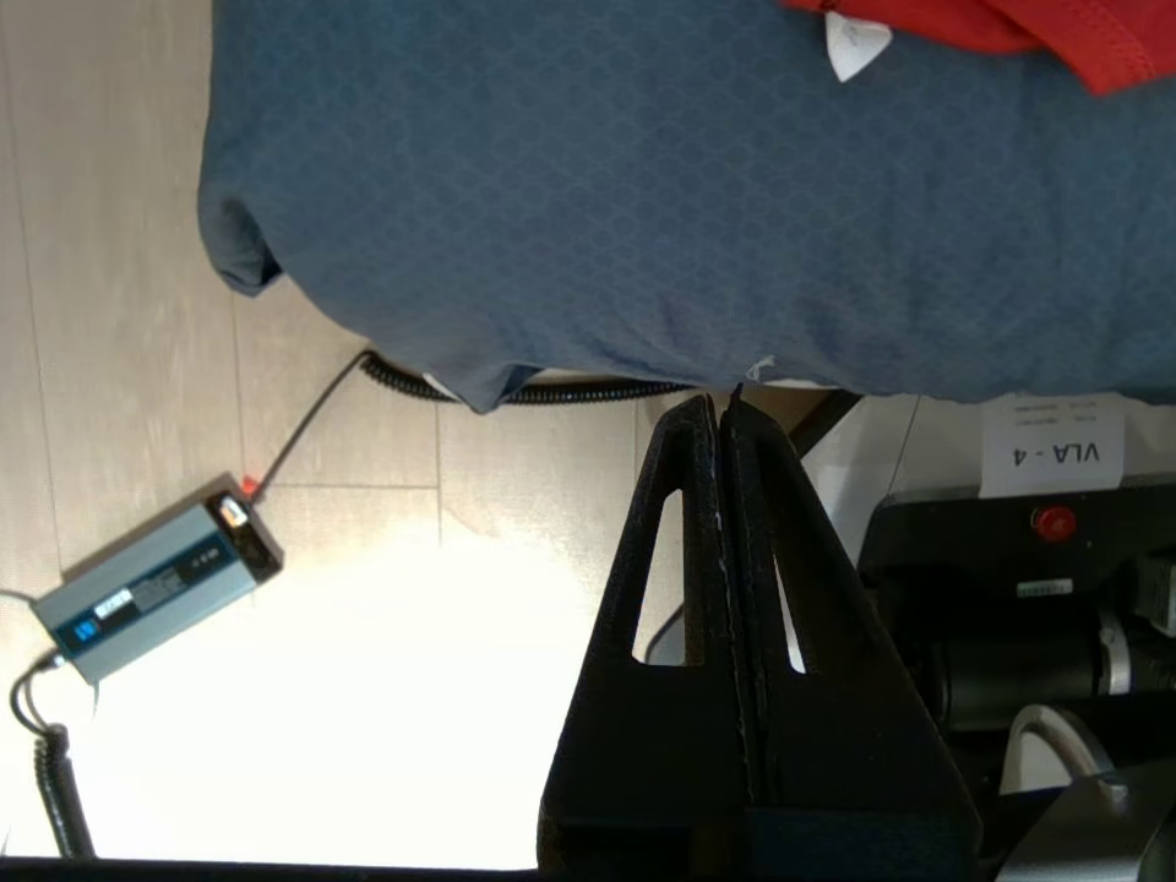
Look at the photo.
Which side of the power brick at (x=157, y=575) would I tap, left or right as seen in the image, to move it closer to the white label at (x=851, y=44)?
Left.

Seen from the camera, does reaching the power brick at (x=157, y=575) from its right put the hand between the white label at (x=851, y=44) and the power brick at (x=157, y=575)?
Yes.

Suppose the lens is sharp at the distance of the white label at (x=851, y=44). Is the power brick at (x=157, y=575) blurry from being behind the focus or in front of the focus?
Behind the focus.

